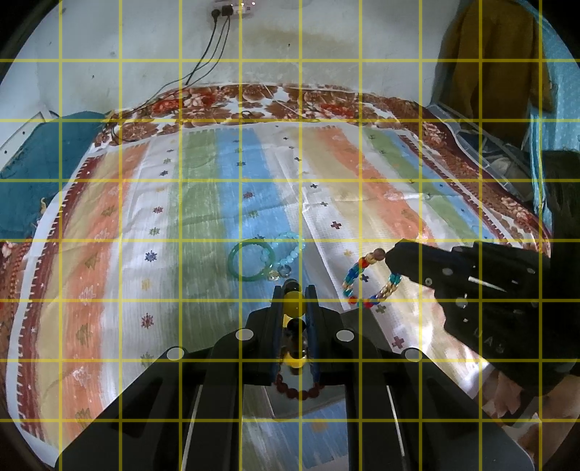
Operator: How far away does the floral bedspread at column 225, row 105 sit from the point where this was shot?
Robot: It's roughly 71.1 cm from the lens.
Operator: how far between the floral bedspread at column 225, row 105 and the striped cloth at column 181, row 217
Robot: I get 57.8 cm.
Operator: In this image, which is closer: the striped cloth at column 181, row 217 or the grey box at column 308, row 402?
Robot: I'd say the grey box.
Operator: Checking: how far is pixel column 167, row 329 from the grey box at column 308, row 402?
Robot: Looks like 19.9 cm.
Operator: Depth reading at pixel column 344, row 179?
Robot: About 50.7 cm from the camera.
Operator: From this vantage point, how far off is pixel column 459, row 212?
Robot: Estimated at 51.5 cm.
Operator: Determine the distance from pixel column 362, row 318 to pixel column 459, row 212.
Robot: roughly 51.8 cm
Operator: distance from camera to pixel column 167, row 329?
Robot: Roughly 24.1 cm.
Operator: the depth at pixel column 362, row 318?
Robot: 23.5 cm, roughly.
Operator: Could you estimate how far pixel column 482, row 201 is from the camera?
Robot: Approximately 59.2 cm.
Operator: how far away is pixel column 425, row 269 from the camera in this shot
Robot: Maybe 11.7 cm.
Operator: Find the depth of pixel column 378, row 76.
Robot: Maybe 85.3 cm.
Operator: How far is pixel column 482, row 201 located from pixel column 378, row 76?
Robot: Just about 78.5 cm.
